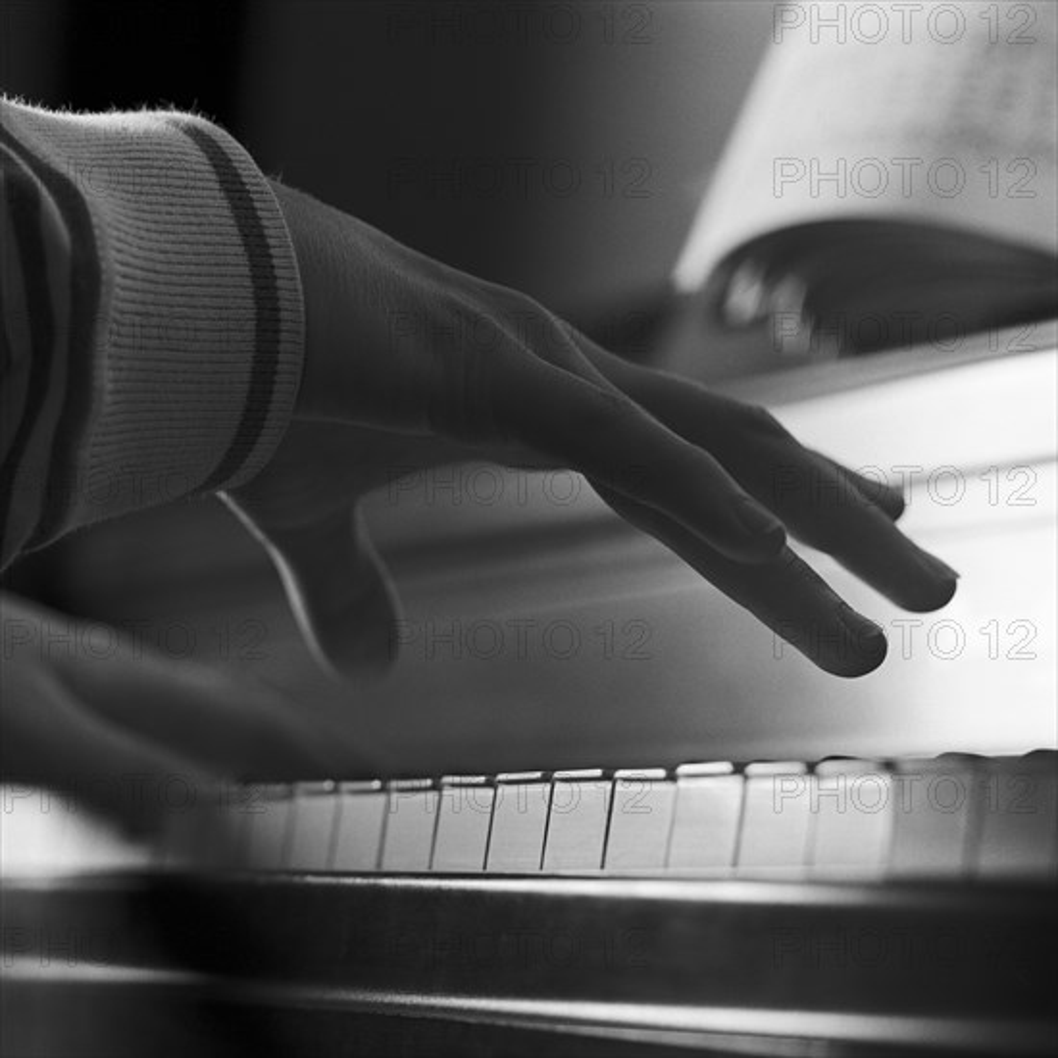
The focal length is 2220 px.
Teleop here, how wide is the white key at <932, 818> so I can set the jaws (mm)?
approximately 22 millimeters
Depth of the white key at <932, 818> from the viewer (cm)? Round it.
approximately 67 centimeters
